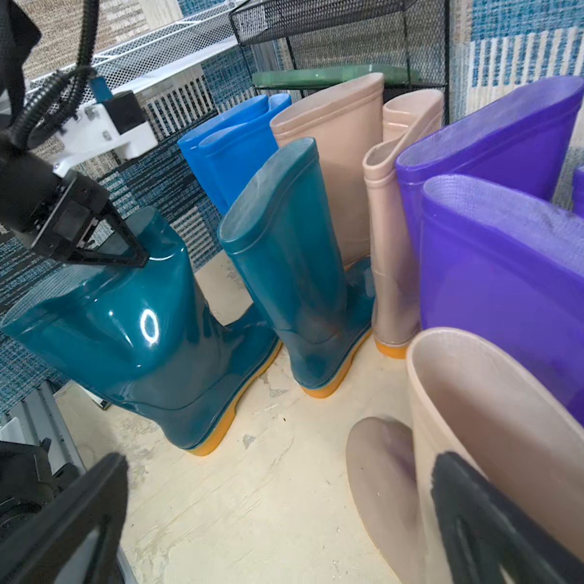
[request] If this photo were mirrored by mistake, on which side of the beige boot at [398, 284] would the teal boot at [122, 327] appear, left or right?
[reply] Right.
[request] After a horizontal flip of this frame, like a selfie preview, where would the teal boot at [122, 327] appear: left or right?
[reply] Right.
